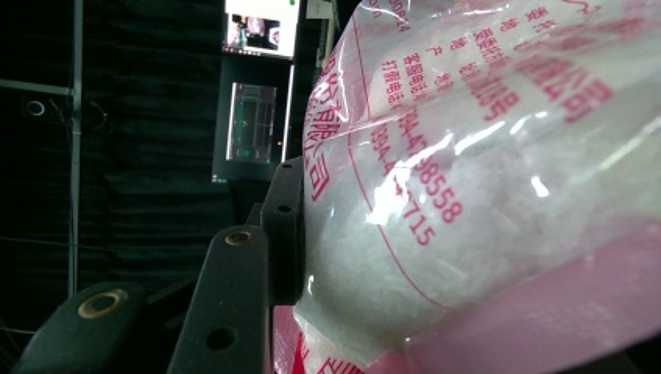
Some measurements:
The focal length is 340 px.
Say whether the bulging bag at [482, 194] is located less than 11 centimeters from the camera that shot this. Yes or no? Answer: yes
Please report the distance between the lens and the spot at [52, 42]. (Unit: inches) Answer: 83 inches
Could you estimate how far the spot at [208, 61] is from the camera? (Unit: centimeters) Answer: 213 centimeters
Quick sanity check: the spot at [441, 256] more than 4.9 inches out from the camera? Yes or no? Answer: no
